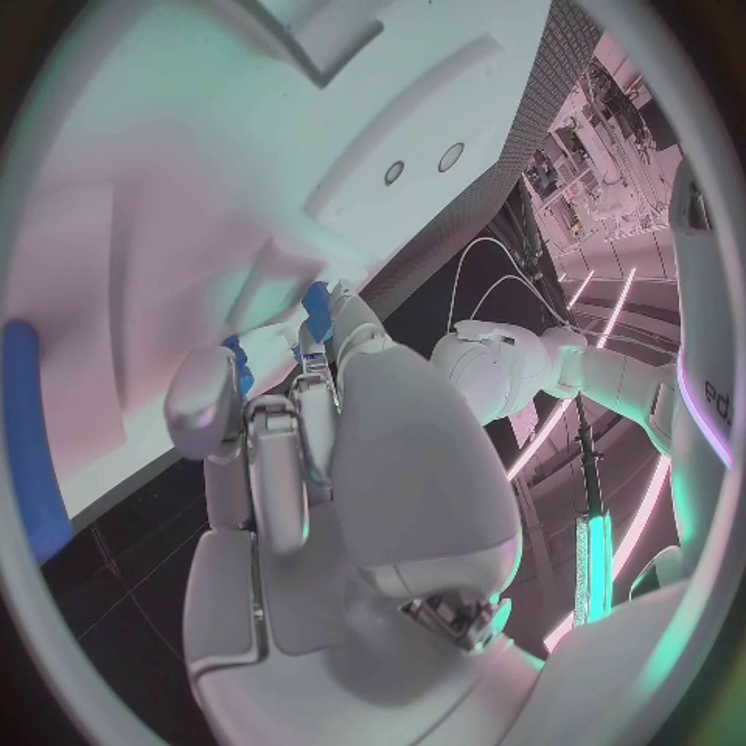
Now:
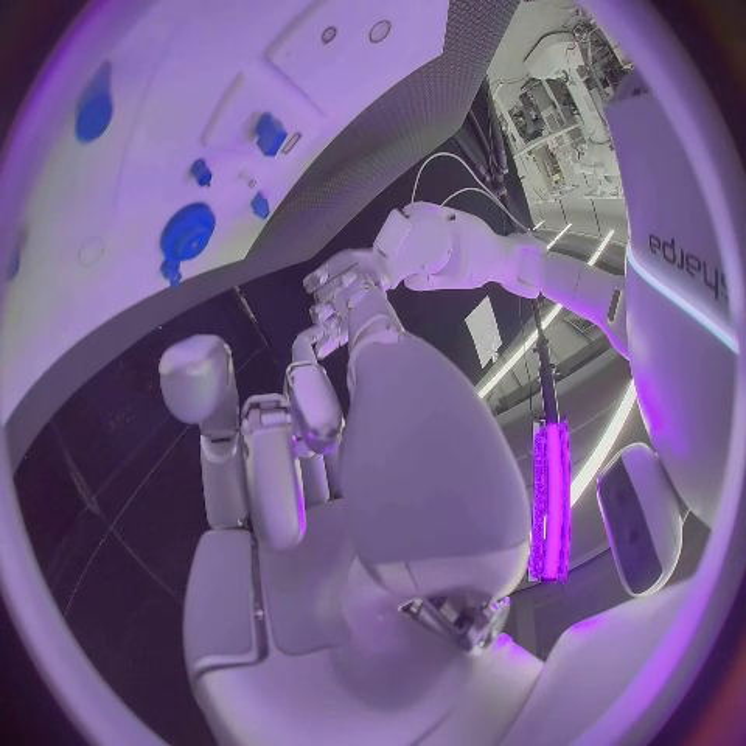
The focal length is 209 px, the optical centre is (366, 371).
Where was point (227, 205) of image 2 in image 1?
[267, 364]
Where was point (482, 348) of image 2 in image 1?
[519, 429]
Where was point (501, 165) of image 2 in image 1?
[535, 248]
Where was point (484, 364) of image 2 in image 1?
[521, 445]
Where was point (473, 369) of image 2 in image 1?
[510, 451]
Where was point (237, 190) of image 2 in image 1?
[276, 346]
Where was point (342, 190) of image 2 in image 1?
[383, 302]
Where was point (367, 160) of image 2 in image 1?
[410, 273]
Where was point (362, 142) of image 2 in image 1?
[408, 261]
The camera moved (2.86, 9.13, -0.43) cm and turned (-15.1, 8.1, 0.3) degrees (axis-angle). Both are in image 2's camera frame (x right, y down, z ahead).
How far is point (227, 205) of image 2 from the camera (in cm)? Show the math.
Same point in image 1: (267, 364)
Lens distortion: too large to triangulate
Depth by eye: about 17.5 cm
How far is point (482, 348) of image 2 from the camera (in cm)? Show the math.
Same point in image 1: (519, 429)
Lens distortion: too large to triangulate
Depth by eye: about 115.5 cm
